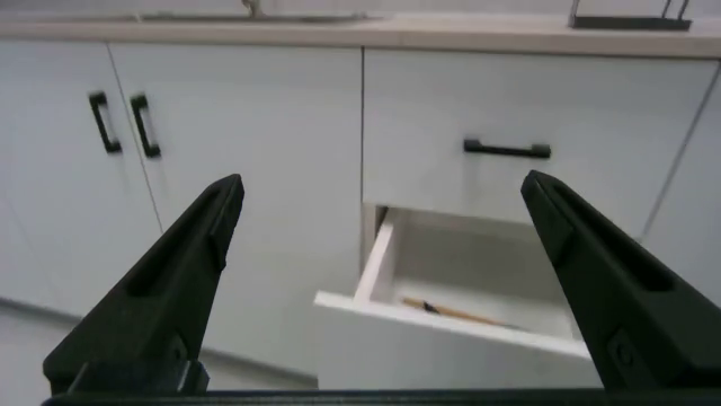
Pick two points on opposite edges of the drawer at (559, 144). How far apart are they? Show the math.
Real size ≈ 36.9 cm
Endpoints: (364, 138), (678, 149)
Size in pixels = √((678 − 364)² + (149 − 138)²) = 314 px
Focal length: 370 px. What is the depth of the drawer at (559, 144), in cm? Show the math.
Depth = focal length × real size ÷ size in pixels = 370 × 36.9 ÷ 314 = 43.5 cm
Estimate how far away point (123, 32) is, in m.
0.518
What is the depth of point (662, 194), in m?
0.443
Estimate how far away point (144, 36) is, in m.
0.510
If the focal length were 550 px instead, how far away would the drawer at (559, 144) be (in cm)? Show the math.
Depth = focal length × real size ÷ size in pixels = 550 × 36.9 ÷ 314 = 64.6 cm
